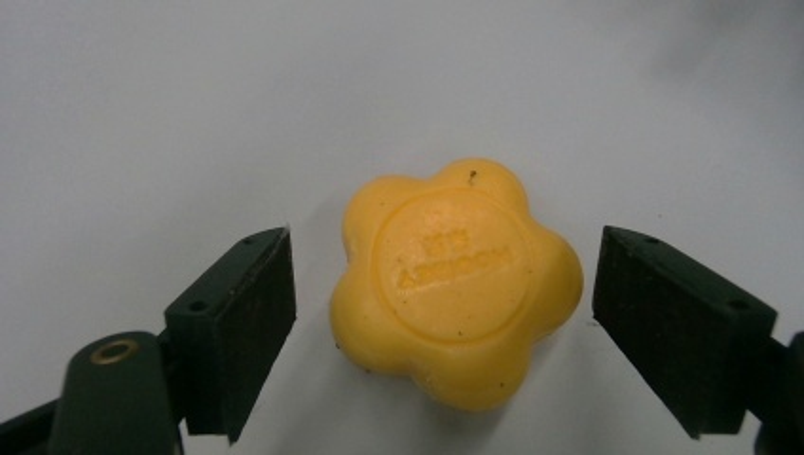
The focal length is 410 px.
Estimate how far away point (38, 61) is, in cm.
17.0
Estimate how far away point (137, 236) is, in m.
0.14
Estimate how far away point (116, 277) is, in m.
0.14
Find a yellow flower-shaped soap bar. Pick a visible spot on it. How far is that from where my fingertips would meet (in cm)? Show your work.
Where the fingertips would meet: at (437, 255), depth ≈ 11.4 cm
Yellow flower-shaped soap bar: at (456, 283), depth ≈ 9.6 cm
Forward = object depth − fingertip depth = 9.6 − 11.4 = -1.8 cm
Right of the fingertips ≈ 0.3 cm
Down from the fingertips ≈ 0.5 cm
Distance = √(forward² + right² + down²) = √((-1.8)² + 0.3² + 0.5²) = 1.9 cm
